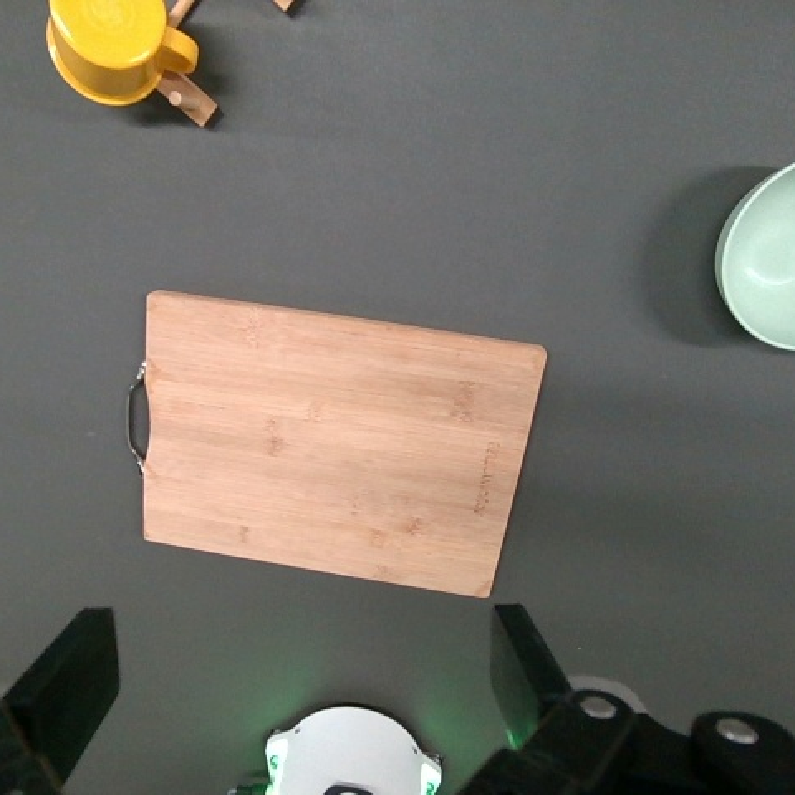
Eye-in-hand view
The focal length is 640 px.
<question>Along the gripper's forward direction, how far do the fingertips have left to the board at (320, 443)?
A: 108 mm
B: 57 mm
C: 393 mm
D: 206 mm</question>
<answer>C: 393 mm</answer>
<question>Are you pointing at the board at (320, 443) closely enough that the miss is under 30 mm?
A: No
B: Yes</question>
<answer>B: Yes</answer>
